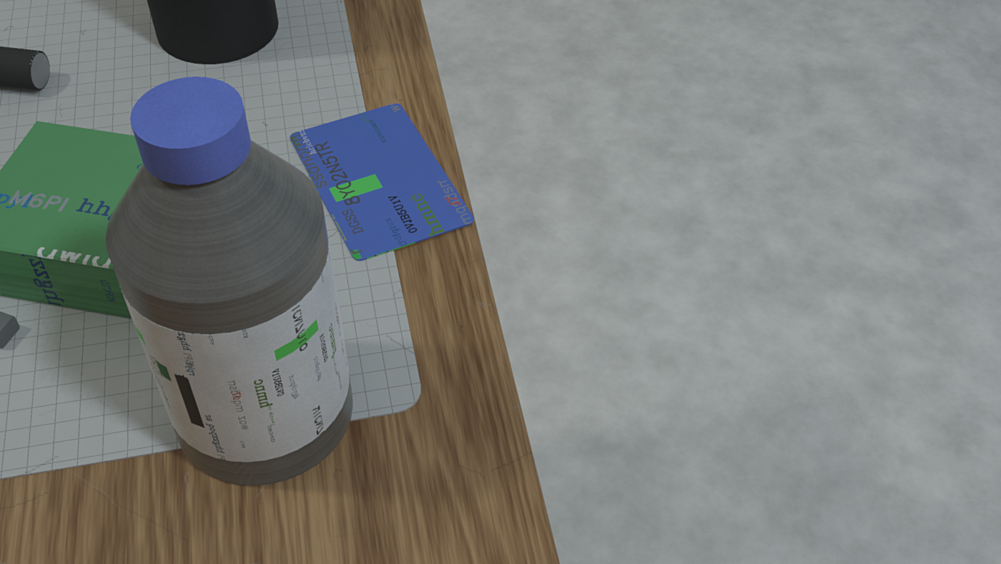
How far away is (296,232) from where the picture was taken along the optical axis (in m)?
0.323

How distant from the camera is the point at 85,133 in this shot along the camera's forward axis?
1.509 feet

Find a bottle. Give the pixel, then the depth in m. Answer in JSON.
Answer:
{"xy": [231, 288], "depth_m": 0.313}

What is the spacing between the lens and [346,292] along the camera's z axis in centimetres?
44.3

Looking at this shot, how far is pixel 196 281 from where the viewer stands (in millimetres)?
311

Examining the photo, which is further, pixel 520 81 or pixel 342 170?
pixel 520 81

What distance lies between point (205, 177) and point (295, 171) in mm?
42

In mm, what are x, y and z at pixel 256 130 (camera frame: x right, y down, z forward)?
(-111, -69, 507)

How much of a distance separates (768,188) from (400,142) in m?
1.081

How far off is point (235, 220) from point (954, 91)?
1545mm

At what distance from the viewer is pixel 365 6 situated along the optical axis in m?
0.573

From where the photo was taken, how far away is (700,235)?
144.3 cm

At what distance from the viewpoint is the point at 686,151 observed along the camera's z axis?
1.550m

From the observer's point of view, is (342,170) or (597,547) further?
(597,547)

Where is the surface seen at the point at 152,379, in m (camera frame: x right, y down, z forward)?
(-0.129, 0.036, 0.414)

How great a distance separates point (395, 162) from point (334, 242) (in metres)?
0.052

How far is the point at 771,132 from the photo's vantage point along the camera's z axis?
1.577 metres

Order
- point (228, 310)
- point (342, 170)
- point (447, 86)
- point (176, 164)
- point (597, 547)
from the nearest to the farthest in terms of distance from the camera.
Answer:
point (176, 164)
point (228, 310)
point (342, 170)
point (597, 547)
point (447, 86)
